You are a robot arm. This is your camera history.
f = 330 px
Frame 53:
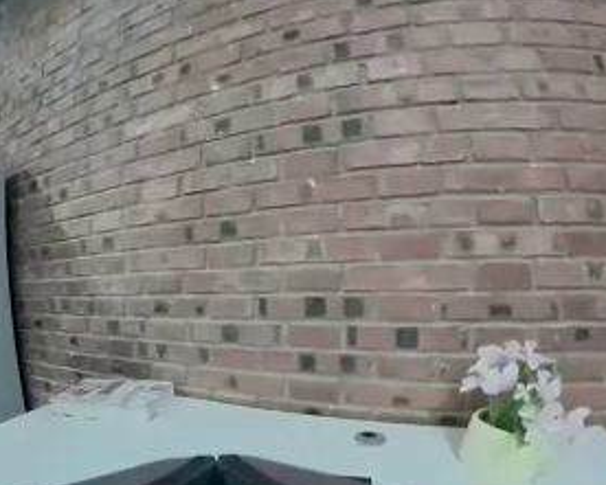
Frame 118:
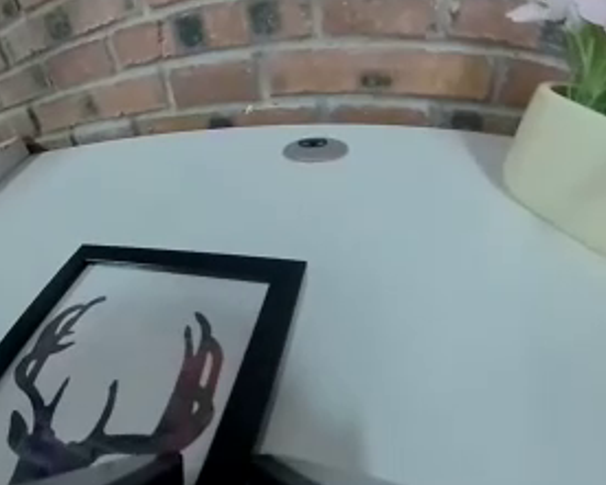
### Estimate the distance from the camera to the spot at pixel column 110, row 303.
Approx. 17.1 cm

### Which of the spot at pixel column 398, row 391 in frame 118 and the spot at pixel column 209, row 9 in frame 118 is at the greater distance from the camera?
The spot at pixel column 209, row 9 in frame 118

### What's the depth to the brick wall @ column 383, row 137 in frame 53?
Approx. 65.9 cm

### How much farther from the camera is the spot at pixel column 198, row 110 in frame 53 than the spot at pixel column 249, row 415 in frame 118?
62.7 cm

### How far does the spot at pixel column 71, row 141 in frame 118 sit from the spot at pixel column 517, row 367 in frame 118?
Approx. 57.7 cm

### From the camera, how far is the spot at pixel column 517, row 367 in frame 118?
Approx. 13.9 cm

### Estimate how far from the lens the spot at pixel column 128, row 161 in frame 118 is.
Approx. 34.0 cm

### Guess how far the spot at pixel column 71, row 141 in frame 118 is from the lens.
Approx. 42.8 cm

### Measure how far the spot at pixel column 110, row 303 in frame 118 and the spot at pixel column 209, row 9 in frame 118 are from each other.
Approx. 32.1 cm

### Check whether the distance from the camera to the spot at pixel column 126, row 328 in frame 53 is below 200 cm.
Yep

